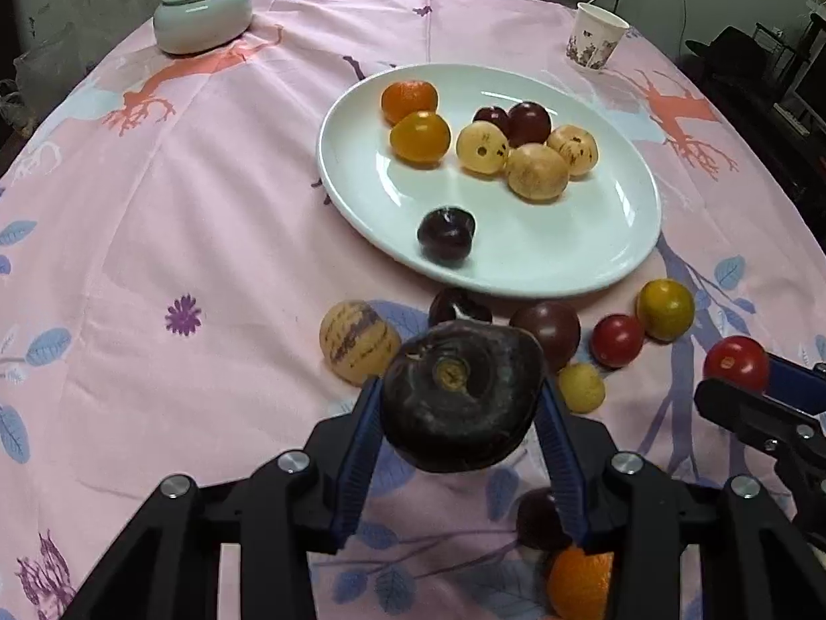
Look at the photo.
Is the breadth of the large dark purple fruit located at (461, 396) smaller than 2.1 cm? No
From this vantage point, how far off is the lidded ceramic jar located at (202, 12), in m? Approx. 0.340 m
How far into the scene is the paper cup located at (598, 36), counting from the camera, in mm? Approx. 427 mm
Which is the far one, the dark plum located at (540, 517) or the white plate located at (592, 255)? The white plate
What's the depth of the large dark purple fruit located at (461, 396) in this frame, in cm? Approx. 10.4 cm
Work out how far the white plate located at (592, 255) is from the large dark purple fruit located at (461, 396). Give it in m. Approx. 0.197 m
